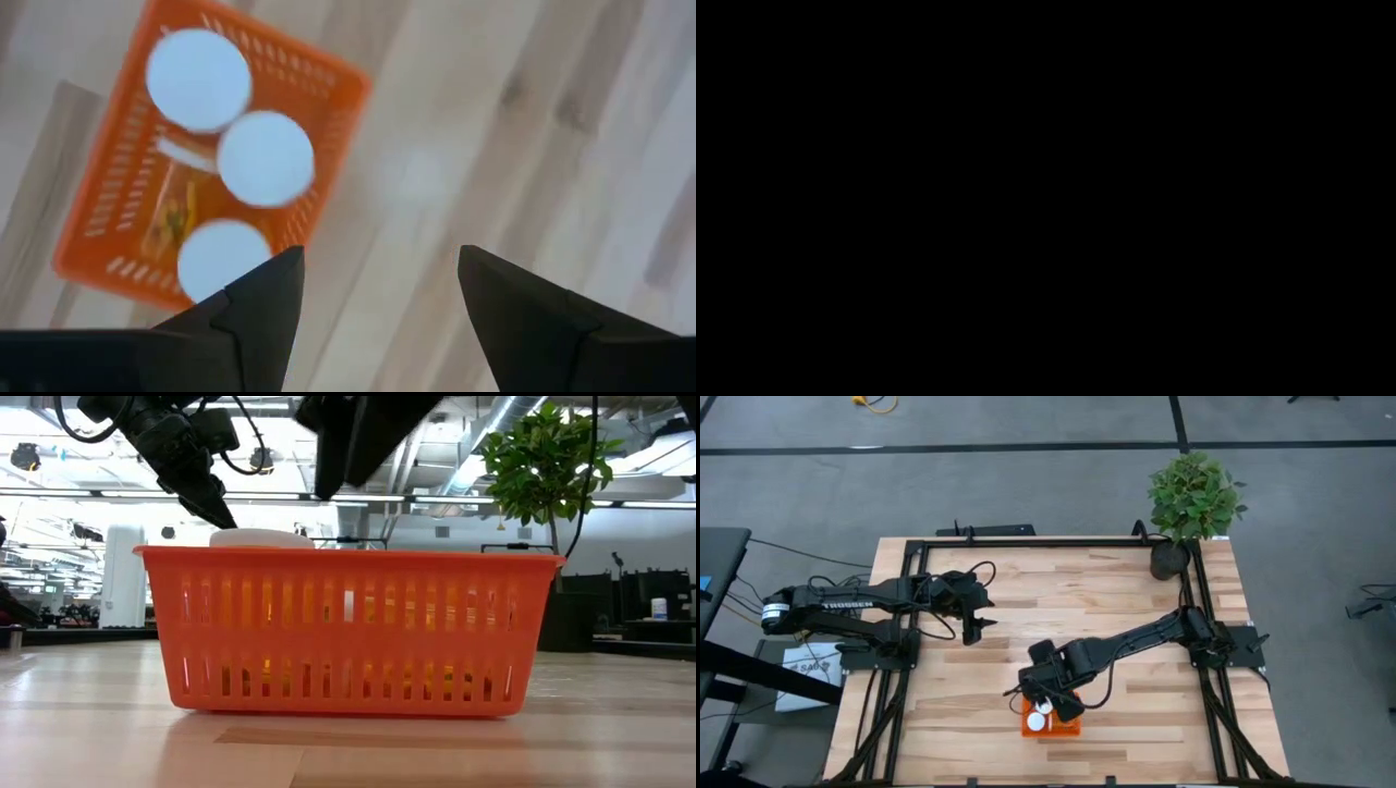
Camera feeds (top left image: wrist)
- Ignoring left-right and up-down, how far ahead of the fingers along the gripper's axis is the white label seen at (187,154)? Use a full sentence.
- Projected onto the approach axis, the distance from the fingertips to the white label seen at (187,154) comes to 4.6 inches.
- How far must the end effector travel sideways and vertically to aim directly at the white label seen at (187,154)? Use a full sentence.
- Along its own axes, the gripper should go toward the white label seen at (187,154) by 4.3 inches left and 0.2 inches up.
